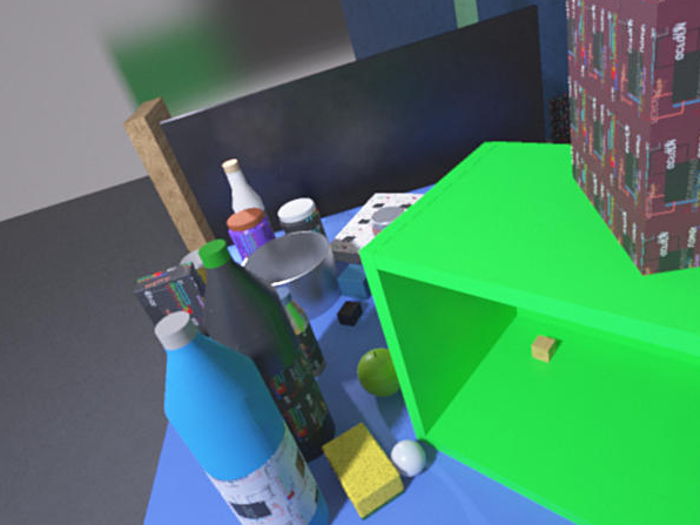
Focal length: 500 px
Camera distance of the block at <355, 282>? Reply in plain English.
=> 87.7 centimetres, roughly.
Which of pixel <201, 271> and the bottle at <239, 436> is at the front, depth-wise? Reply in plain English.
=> Looks like the bottle at <239, 436>.
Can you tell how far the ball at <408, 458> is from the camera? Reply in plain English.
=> Close to 56.5 centimetres.
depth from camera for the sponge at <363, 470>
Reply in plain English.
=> About 56.6 centimetres.
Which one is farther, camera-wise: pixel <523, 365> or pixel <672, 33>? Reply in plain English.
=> I think pixel <523, 365>.
